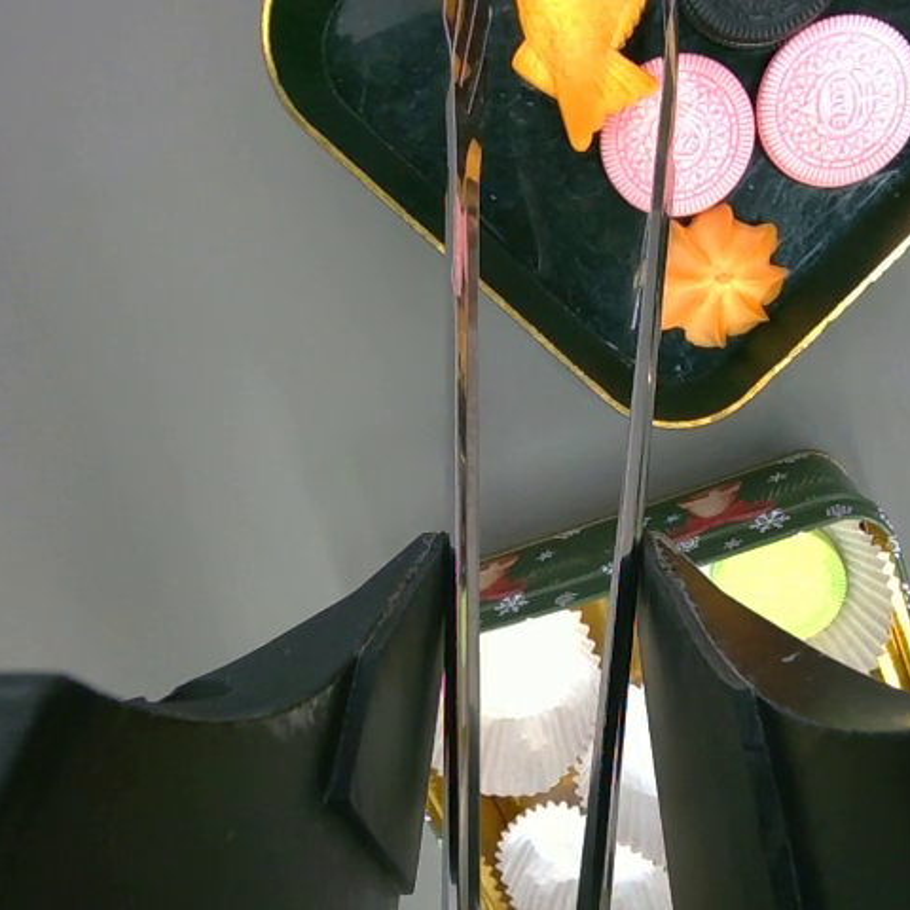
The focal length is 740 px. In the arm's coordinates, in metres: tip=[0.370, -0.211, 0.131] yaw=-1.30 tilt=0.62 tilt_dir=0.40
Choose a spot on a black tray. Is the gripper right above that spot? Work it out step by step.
Black tray: pixel (357, 65)
Where the gripper would land: (576, 430)
Error right in the image ≈ -0.067 m
Error up in the image ≈ 0.115 m
Image right, in the arm's axes = (cos(yaw), sin(yaw)) = (cos(-1.30), sin(-1.30)) = (0.267, -0.964)
Image up, in the arm's axes = (-sin(yaw), cos(yaw)) = (0.964, 0.267)
Move = error right × image right + error up × image up = -0.067 × (0.267, -0.964) + 0.115 × (0.964, 0.267) = (0.093, 0.095) m
New position = tip + move = (0.370, -0.211) + (0.093, 0.095) = (0.463, -0.116) m
Length of the move = √(0.093² + 0.095²) = 0.133 m
Lined up (within 0.02 m)? 0.133 ≥ 0.02, so no
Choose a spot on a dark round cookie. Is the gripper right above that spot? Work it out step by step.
Dark round cookie: pixel (768, 27)
Where the gripper would land: (576, 430)
Error right in the image ≈ 0.054 m
Error up in the image ≈ 0.118 m
Image right, in the arm's axes = (cos(yaw), sin(yaw)) = (cos(-1.30), sin(-1.30)) = (0.267, -0.964)
Image up, in the arm's axes = (-sin(yaw), cos(yaw)) = (0.964, 0.267)
Move = error right × image right + error up × image up = 0.054 × (0.267, -0.964) + 0.118 × (0.964, 0.267) = (0.128, -0.021) m
New position = tip + move = (0.370, -0.211) + (0.128, -0.021) = (0.498, -0.232) m
Length of the move = √(0.128² + (-0.021)²) = 0.130 m
Lined up (within 0.02 m)? 0.130 ≥ 0.02, so no
